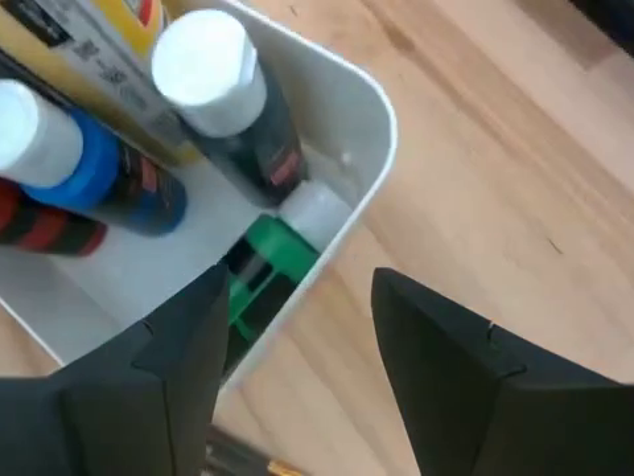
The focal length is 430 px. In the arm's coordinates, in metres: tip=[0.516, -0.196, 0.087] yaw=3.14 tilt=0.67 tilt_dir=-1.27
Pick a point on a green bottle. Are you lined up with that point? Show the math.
Green bottle: at (270, 266)
Going straight down, the gripper lands at: (334, 334)
Gap right in the picture ~ -0.020 m
Gap up in the picture ~ 0.022 m
Picture right, in the arm's axes = (cos(yaw), sin(yaw)) = (cos(3.14), sin(3.14)) = (-1.000, 0.002)
Picture up, in the arm's axes = (-sin(yaw), cos(yaw)) = (-0.002, -1.000)
Move = gap right * picture right + gap up * picture up = -0.020 * (-1.000, 0.002) + 0.022 * (-0.002, -1.000) = (0.020, -0.022) m
Target = tip + move = (0.516, -0.196) + (0.020, -0.022) = (0.536, -0.218) m
Length of the move = sqrt(0.020**2 + (-0.022)**2) = 0.030 m
Lined up (within 0.02 m)? 0.030 >= 0.02, so no
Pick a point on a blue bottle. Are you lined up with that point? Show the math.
Blue bottle: at (65, 158)
Going straight down, the gripper lands at: (334, 334)
Gap right in the picture ~ -0.071 m
Gap up in the picture ~ 0.046 m
Picture right, in the arm's axes = (cos(yaw), sin(yaw)) = (cos(3.14), sin(3.14)) = (-1.000, 0.002)
Picture up, in the arm's axes = (-sin(yaw), cos(yaw)) = (-0.002, -1.000)
Move = gap right * picture right + gap up * picture up = -0.071 * (-1.000, 0.002) + 0.046 * (-0.002, -1.000) = (0.071, -0.046) m
Target = tip + move = (0.516, -0.196) + (0.071, -0.046) = (0.587, -0.242) m
Length of the move = sqrt(0.071**2 + (-0.046)**2) = 0.085 m
Lined up (within 0.02 m)? 0.085 >= 0.02, so no
